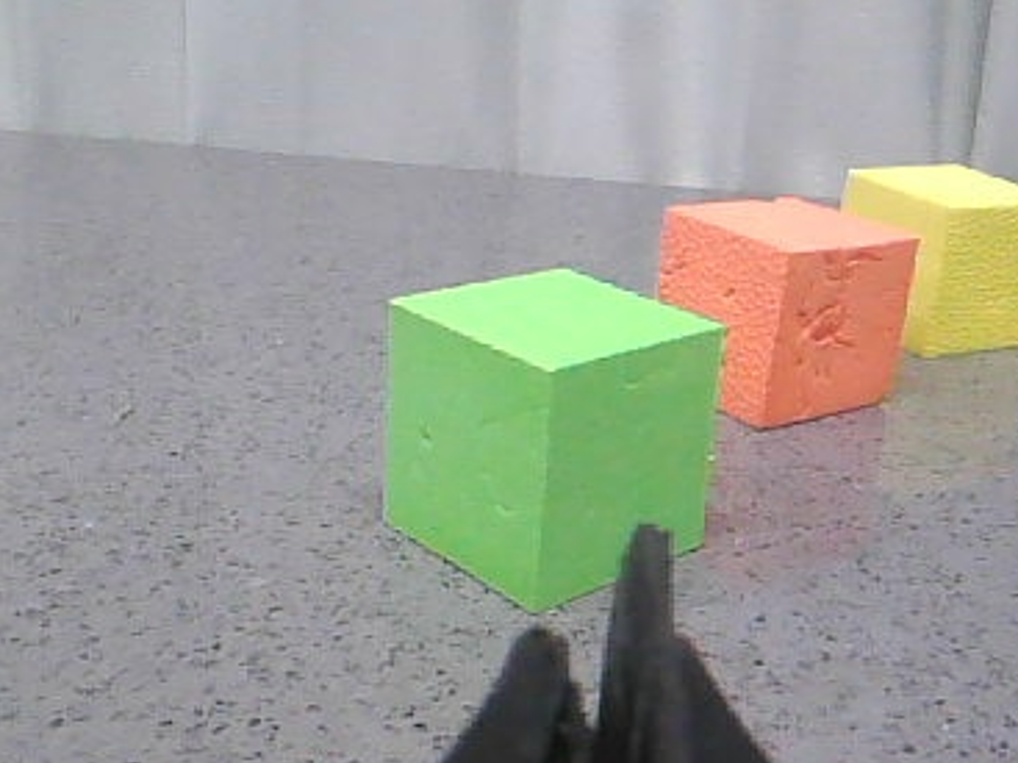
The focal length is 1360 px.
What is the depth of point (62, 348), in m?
0.456
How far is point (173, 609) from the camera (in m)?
0.309
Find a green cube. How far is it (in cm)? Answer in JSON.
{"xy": [550, 436], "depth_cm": 30.4}
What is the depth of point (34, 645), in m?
0.291
